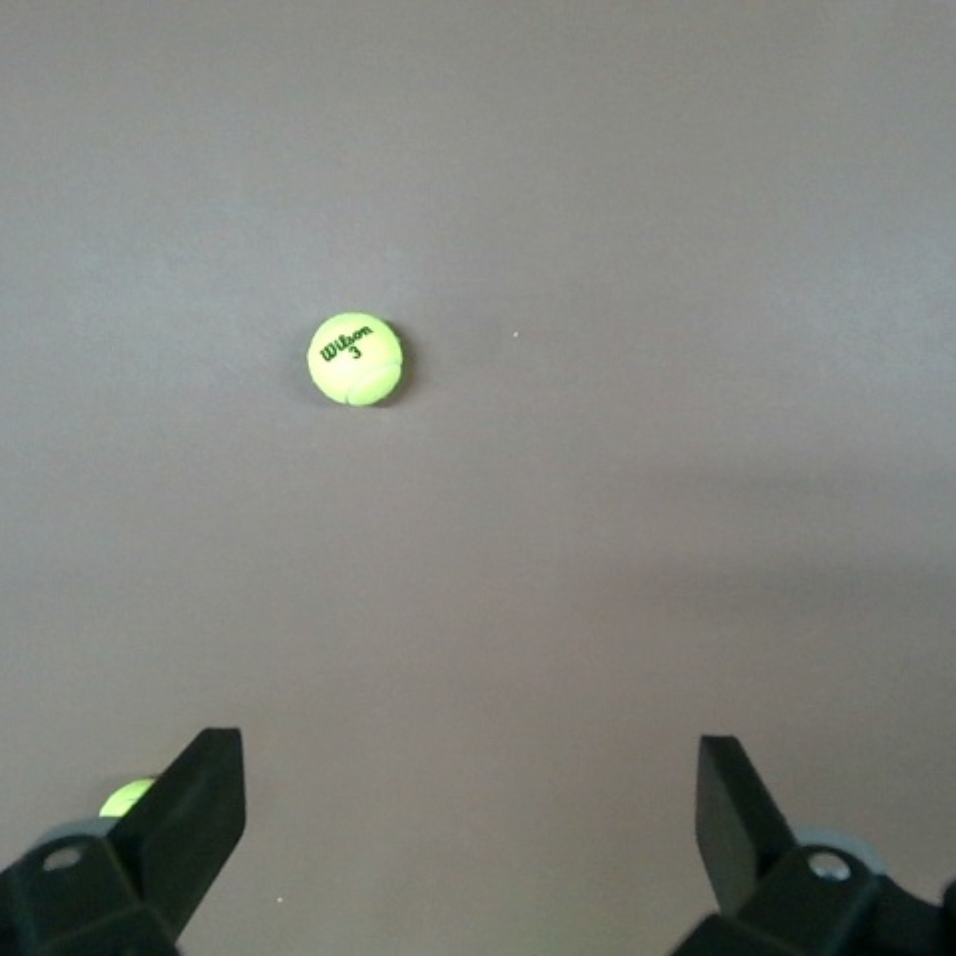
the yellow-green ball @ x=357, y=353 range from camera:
55.8 centimetres
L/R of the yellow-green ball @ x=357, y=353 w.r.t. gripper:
left
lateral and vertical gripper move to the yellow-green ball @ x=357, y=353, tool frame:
10.8 centimetres to the left and 12.3 centimetres up
